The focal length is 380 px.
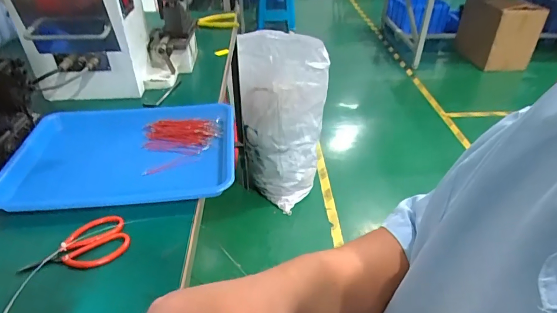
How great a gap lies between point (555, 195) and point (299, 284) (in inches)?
6.57

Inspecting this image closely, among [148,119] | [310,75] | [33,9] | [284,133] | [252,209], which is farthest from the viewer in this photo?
[252,209]

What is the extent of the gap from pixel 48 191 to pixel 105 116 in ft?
0.65

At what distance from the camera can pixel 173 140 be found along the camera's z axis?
635mm

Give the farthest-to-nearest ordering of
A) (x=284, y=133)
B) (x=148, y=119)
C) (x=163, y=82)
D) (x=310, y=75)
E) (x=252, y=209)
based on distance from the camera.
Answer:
(x=252, y=209) > (x=284, y=133) > (x=310, y=75) > (x=163, y=82) > (x=148, y=119)

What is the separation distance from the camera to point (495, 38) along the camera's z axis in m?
2.29

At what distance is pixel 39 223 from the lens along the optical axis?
498mm

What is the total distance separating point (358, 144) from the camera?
215.9 cm

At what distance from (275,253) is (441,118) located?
1.42 meters

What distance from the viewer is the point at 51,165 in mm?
568

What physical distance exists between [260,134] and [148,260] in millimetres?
988

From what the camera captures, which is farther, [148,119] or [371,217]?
[371,217]

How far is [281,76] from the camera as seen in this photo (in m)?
1.25

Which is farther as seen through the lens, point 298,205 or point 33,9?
point 298,205

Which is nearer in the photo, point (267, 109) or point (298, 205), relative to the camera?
point (267, 109)

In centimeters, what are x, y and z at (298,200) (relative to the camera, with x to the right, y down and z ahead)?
(8.3, 18.4, 156.7)

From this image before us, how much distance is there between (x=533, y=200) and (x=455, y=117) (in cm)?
199.7

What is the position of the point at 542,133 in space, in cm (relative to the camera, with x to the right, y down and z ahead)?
(16.5, -1.4, 23.1)

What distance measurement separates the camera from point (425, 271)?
11.58 inches

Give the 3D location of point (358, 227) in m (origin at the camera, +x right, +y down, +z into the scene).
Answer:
(0.344, 0.303, 1.592)

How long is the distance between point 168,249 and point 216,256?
958 mm

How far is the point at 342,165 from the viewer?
1.98 metres

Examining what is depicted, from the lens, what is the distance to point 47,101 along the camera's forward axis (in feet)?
2.51
